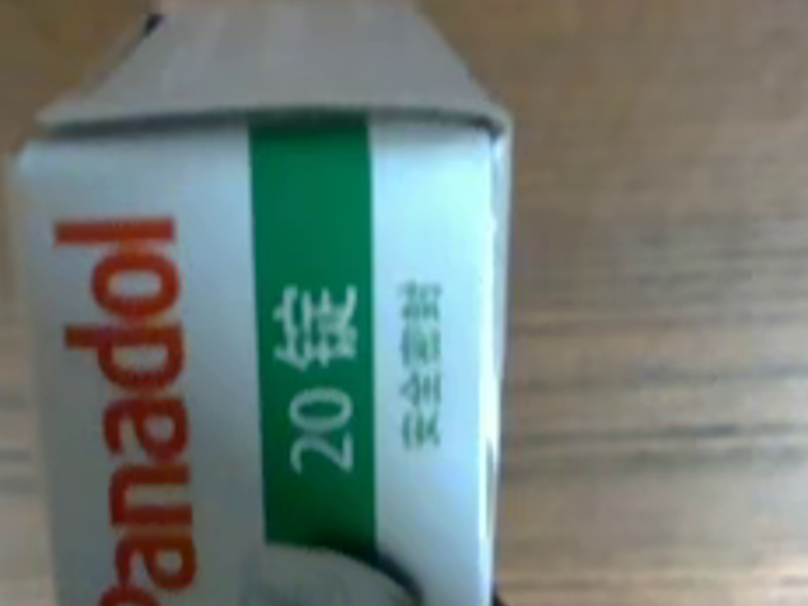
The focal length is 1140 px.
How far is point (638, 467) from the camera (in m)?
0.144
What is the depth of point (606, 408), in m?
0.142
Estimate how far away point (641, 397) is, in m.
0.141
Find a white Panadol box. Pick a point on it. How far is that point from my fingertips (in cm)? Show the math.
Where the fingertips would meet: pixel (299, 600), depth: about 9.5 cm
White Panadol box: pixel (260, 439), depth: about 5.7 cm
Ahead = object depth - fingertip depth = 5.7 - 9.5 = -3.8 cm
Right of the fingertips: about -0.2 cm
Down from the fingertips: about -2.2 cm
Straight-line distance = sqrt(ahead^2 + right^2 + down^2) = sqrt((-3.8)^2 + (-0.2)^2 + (-2.2)^2) = 4.4 cm
